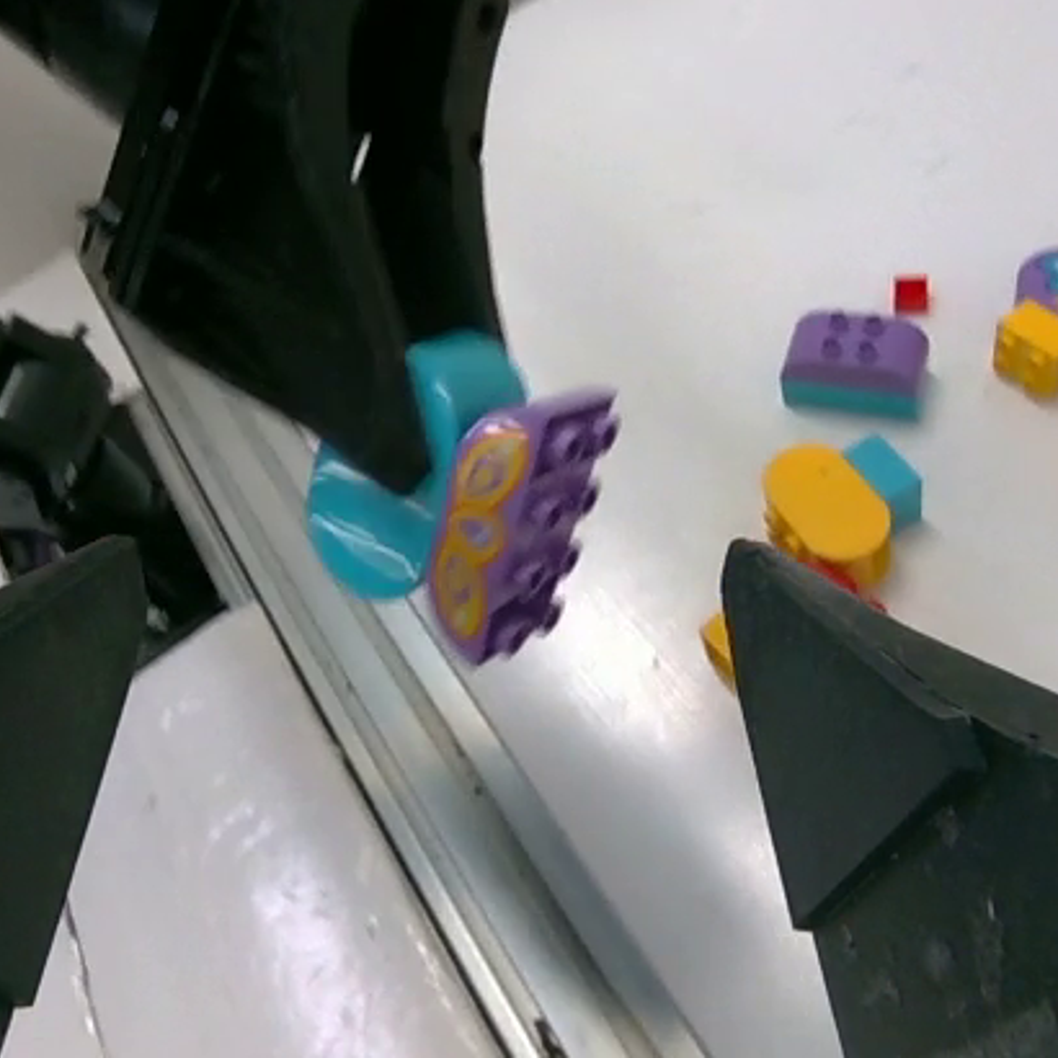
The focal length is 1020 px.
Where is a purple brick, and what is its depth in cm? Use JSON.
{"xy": [525, 491], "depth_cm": 20.8}
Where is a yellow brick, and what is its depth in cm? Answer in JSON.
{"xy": [1041, 347], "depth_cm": 44.3}
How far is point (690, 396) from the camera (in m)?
0.53
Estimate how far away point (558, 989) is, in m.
0.40
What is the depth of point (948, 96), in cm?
58.9
